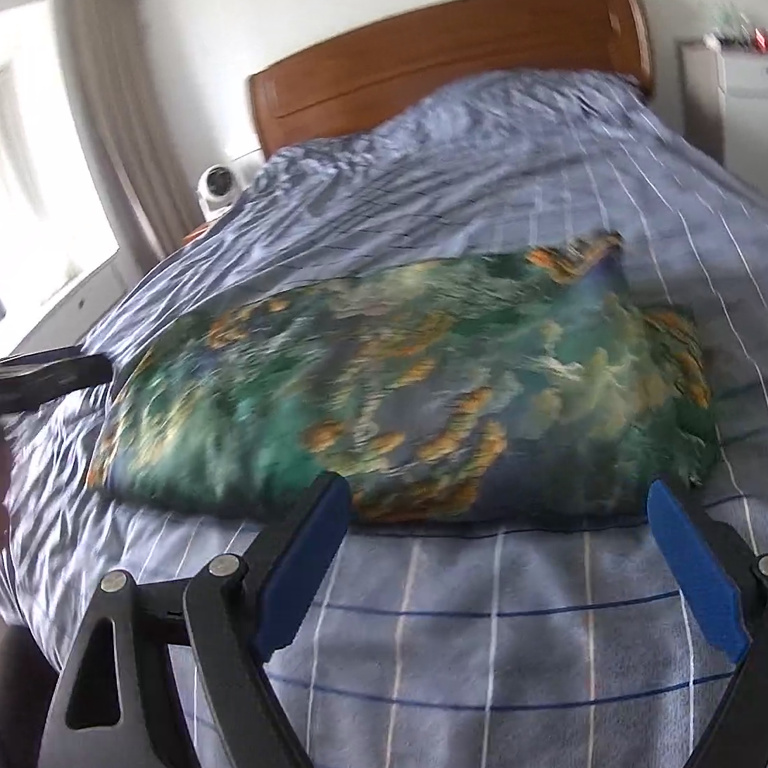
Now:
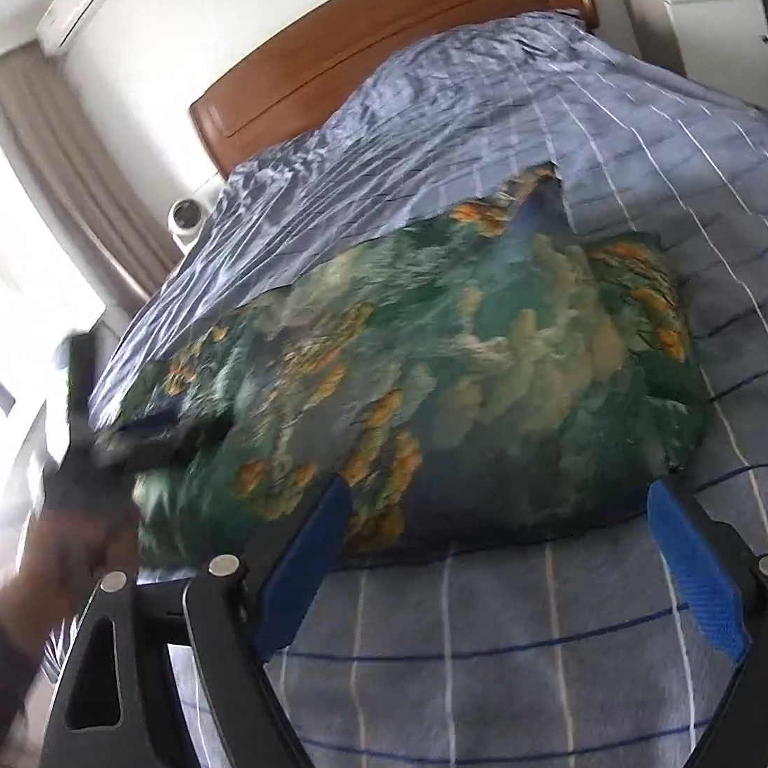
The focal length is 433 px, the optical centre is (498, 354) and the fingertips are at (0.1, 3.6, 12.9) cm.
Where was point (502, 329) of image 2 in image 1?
[580, 359]
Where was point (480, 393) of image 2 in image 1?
[560, 403]
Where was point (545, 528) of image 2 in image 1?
[587, 517]
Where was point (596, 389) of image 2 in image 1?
[645, 416]
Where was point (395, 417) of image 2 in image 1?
[486, 408]
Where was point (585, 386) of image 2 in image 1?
[638, 412]
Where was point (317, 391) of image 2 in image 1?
[406, 374]
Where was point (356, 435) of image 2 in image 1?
[448, 416]
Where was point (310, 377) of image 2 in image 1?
[396, 361]
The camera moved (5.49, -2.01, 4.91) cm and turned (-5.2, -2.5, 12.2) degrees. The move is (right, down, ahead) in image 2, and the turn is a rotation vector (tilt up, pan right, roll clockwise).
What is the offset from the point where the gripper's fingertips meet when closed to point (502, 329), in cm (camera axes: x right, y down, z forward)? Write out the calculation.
Match in image 1: (580, 359)
Lens distortion: small
Without the rotation = (580, 359) rotated by (5.2, 2.5, -12.2) degrees = (595, 300)
Shift in x = 595 − 502 = 93 px
Pixels from centre = 595 − 498 = 97 px
Depth = (focal length × move right − pixels from centre × move ahead) / shift = (433 × 5.49 − 97 × 4.91) / 93 = (2377.17 − 476.27) / 93 = 1900.9 / 93 = 20.4 cm
Right of the camera = (x − centre x) × depth / focal length = (502 − 498) × 20.4 / 433 = 0.2 cm
Down from the camera = (y − centre y) × depth / focal length = (329 − 354) × 20.4 / 433 = -1.2 cm
From the fingertips = (right, down, depth) − fingertips = (0.2, -1.2, 20.4) − (0.1, 3.6, 12.9) = (0.1, -4.8, 7.5) cm
Between the fingers? no
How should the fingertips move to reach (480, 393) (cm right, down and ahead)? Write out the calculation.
Match in image 1: (560, 403)
Lens distortion: small
Without the rotation = (560, 403) rotated by (5.2, 2.5, -12.2) degrees = (584, 348)
Shift in x = 584 − 480 = 104 px
Pixels from centre = 584 − 498 = 86 px
Depth = (focal length × move right − pixels from centre × move ahead) / shift = (433 × 5.49 − 86 × 4.91) / 104 = (2377.17 − 422.26) / 104 = 1954.91 / 104 = 18.8 cm
Right of the camera = (x − centre x) × depth / focal length = (480 − 498) × 18.8 / 433 = -0.8 cm
Down from the camera = (y − centre y) × depth / focal length = (393 − 354) × 18.8 / 433 = 1.7 cm
From the fingertips = (right, down, depth) − fingertips = (-0.8, 1.7, 18.8) − (0.1, 3.6, 12.9) = (-0.9, -1.9, 5.9) cm
Between the fingers? no
